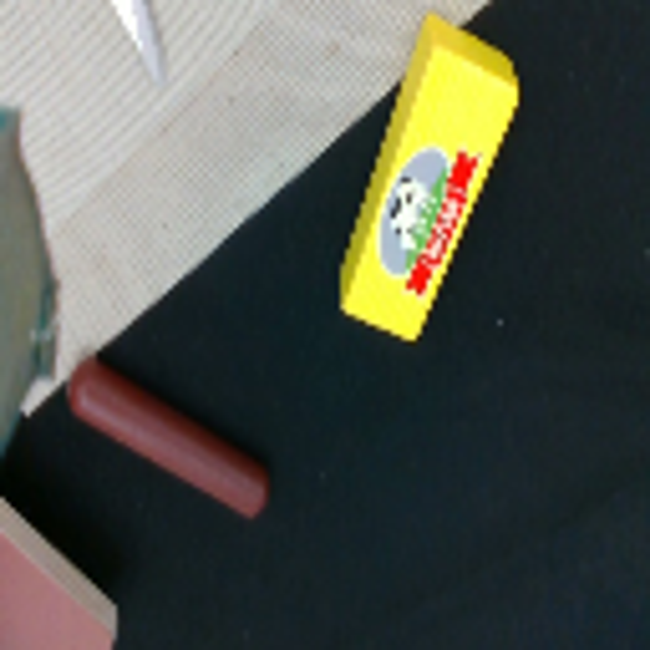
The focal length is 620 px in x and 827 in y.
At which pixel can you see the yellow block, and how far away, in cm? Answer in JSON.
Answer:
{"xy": [434, 210], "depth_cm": 23.5}

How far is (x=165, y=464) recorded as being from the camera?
0.303 meters

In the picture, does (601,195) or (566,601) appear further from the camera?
(566,601)

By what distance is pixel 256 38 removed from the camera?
226 millimetres

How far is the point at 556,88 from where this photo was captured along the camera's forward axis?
23.5cm

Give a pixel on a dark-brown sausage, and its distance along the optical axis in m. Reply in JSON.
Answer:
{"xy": [170, 439], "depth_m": 0.299}

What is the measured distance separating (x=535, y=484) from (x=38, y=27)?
278 millimetres

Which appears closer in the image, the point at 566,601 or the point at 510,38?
the point at 510,38

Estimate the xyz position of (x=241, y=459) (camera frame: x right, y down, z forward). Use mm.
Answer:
(-42, 49, 313)

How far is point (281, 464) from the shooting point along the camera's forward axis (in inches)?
12.61

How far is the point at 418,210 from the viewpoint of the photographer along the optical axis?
235 millimetres

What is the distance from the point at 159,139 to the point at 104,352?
8.8 cm

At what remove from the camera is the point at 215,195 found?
0.834ft

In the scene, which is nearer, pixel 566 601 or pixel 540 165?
pixel 540 165

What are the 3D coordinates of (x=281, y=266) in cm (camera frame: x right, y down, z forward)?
(-1.9, -2.1, 27.0)

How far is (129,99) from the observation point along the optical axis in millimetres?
237

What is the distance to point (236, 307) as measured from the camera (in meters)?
0.279

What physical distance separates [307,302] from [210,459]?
80 millimetres

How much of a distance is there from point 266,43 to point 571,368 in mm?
177
